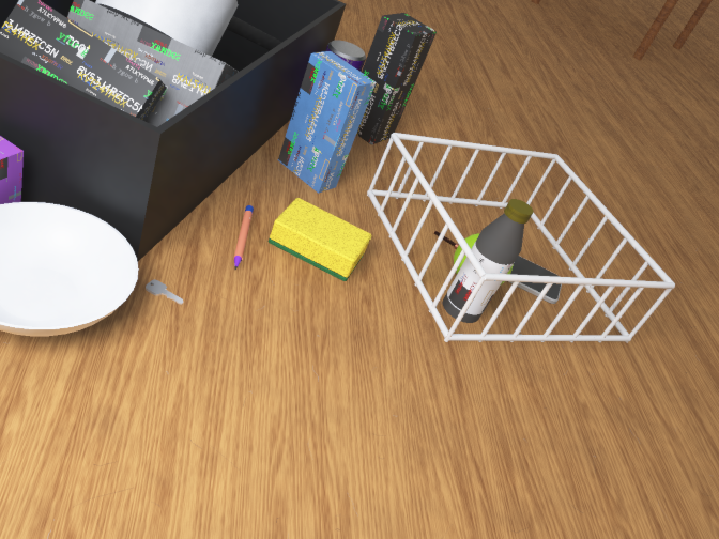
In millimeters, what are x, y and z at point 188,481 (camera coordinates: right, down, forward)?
(-147, 182, 598)

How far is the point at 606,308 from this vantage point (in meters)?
1.026

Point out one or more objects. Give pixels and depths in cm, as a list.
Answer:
- key (161, 290): 75.7 cm
- box (393, 73): 112.1 cm

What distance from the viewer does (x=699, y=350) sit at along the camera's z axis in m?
1.041

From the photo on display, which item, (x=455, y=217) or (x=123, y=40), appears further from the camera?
(x=455, y=217)

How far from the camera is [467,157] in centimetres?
127.6

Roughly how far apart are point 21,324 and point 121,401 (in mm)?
126

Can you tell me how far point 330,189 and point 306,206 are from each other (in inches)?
5.09

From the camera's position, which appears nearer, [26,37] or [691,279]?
[26,37]

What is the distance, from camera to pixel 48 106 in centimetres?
70.3

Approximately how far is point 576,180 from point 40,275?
768 mm

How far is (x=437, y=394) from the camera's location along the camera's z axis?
2.582 feet

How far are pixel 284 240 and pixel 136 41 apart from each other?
0.997 ft

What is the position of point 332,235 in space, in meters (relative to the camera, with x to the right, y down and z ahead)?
(-0.035, -0.042, 0.886)

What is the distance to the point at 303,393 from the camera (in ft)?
2.363

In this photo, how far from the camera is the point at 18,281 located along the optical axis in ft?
2.280

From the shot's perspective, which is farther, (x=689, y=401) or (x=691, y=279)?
(x=691, y=279)

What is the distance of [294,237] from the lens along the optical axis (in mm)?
873
